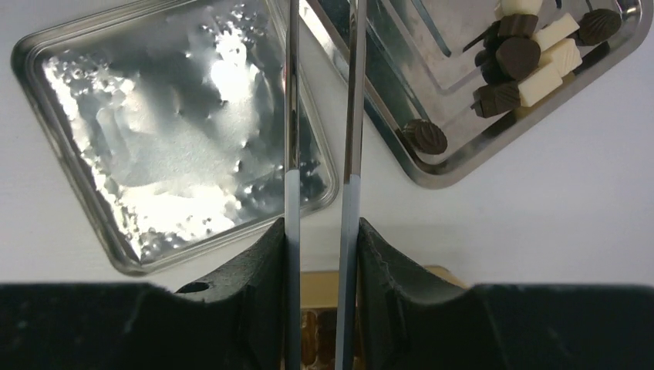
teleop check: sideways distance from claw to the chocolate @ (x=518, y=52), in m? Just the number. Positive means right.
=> 0.155
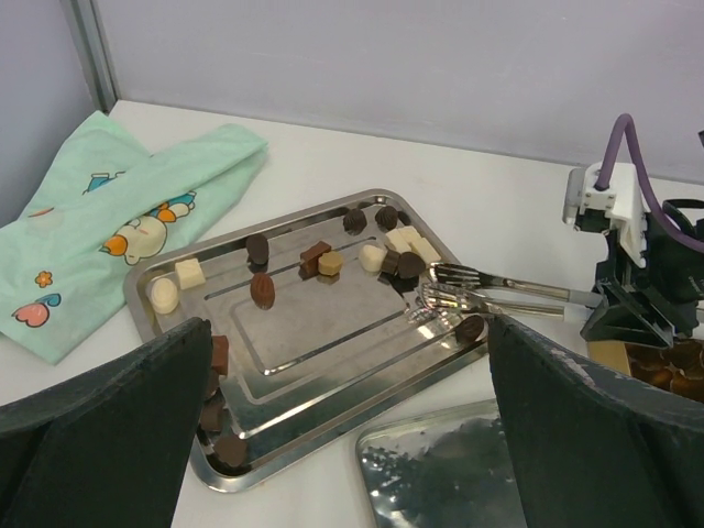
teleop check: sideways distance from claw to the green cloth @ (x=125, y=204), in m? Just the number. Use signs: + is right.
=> -0.240
